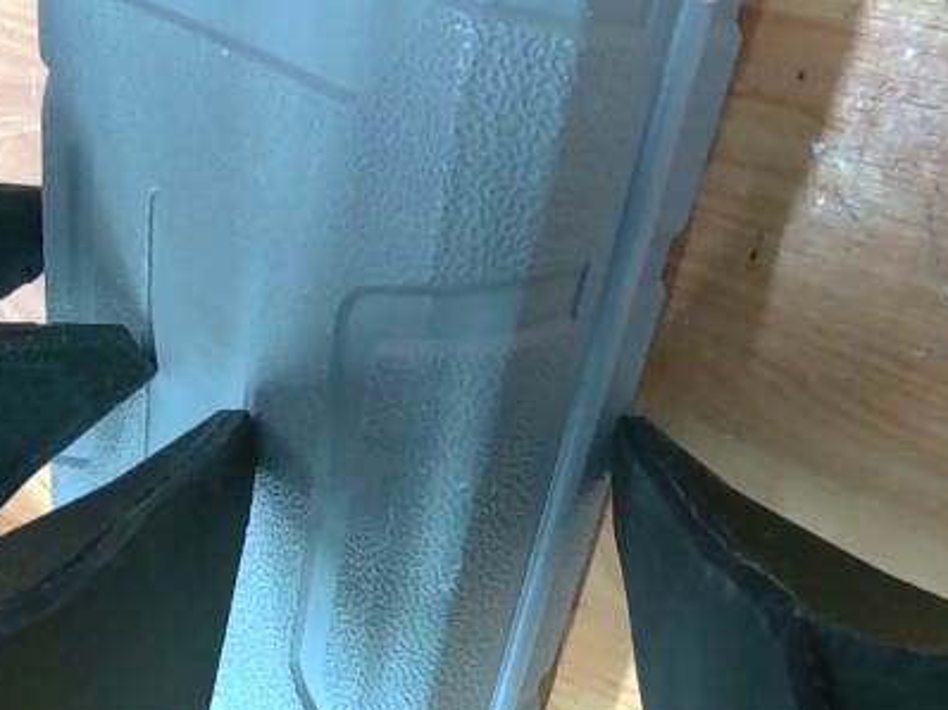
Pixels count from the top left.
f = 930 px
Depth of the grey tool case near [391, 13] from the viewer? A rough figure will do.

Approximately 106 millimetres.

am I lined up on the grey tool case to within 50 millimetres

No.

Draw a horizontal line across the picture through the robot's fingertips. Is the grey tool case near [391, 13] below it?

No.

